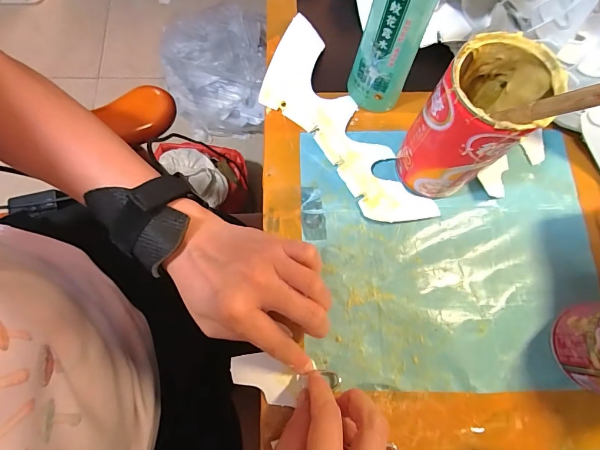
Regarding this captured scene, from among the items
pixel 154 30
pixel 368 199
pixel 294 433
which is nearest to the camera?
pixel 294 433

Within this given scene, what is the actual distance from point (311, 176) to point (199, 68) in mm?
898

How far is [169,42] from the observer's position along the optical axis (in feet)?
3.351

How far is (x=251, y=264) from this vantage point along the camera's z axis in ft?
0.797

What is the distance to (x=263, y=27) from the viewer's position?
1079 millimetres

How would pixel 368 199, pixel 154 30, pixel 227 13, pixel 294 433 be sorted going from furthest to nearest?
pixel 154 30, pixel 227 13, pixel 368 199, pixel 294 433

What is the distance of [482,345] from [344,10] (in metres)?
0.349

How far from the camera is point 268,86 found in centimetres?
33.4

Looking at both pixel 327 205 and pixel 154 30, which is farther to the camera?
pixel 154 30

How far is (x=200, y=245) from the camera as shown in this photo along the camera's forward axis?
10.27 inches

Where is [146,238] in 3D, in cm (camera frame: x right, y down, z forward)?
(-11.8, 1.1, 27.3)

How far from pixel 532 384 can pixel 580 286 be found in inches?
3.50

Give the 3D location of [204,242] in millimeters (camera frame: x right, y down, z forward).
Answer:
(-71, 13, 263)

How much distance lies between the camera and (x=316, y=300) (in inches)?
9.31

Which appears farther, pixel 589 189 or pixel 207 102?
pixel 207 102

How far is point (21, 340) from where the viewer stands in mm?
200

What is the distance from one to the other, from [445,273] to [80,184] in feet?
0.960

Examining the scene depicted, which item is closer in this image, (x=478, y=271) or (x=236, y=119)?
(x=478, y=271)

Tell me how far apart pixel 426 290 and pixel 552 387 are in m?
0.118

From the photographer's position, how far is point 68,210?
494 mm

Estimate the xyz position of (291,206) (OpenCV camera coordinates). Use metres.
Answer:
(-0.008, -0.016, 0.307)

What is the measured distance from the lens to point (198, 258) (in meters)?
0.254

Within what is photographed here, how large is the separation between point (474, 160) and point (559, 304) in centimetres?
15.1
